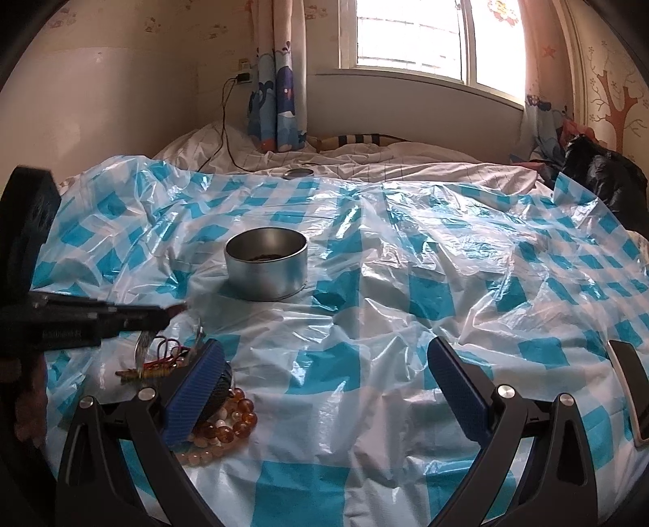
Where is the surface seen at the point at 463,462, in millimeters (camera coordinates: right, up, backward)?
(88, -123, -107)

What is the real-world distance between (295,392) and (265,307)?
0.108 metres

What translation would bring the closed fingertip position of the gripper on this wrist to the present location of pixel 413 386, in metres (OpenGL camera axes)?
(0.060, -0.044, -0.025)

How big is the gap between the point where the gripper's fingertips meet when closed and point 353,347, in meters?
0.073

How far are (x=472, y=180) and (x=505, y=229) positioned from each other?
37.8cm

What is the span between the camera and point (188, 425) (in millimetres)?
66

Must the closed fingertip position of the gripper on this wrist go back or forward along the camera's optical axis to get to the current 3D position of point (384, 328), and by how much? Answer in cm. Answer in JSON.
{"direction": "forward", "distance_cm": 9.8}

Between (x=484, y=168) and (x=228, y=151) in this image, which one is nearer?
(x=484, y=168)

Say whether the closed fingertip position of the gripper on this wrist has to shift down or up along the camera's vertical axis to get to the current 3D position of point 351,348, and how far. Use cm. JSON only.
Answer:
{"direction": "down", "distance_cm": 2.5}

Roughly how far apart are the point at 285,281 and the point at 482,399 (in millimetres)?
226

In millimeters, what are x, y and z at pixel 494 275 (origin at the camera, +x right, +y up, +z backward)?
(223, -5, -276)

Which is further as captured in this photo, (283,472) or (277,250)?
(277,250)

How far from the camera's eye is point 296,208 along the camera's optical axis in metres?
0.508

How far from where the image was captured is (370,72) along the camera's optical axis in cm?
86.7

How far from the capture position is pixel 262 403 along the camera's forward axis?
0.157m

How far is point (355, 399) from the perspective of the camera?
145 millimetres

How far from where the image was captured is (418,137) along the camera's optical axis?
100.7 centimetres

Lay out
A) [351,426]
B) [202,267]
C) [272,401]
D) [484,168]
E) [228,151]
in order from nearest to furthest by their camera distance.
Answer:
[351,426]
[272,401]
[202,267]
[484,168]
[228,151]

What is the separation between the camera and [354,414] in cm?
13.5

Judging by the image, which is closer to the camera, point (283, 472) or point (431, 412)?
point (283, 472)

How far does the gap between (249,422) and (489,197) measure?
0.718 meters

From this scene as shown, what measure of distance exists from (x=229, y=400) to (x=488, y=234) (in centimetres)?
45.9

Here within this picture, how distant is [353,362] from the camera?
178mm

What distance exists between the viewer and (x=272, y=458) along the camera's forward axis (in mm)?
115

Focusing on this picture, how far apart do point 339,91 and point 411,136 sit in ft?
1.308

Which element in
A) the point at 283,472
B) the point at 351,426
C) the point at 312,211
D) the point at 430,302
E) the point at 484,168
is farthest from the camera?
the point at 484,168

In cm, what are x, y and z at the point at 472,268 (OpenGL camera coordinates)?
(19.5, 0.5, -29.3)
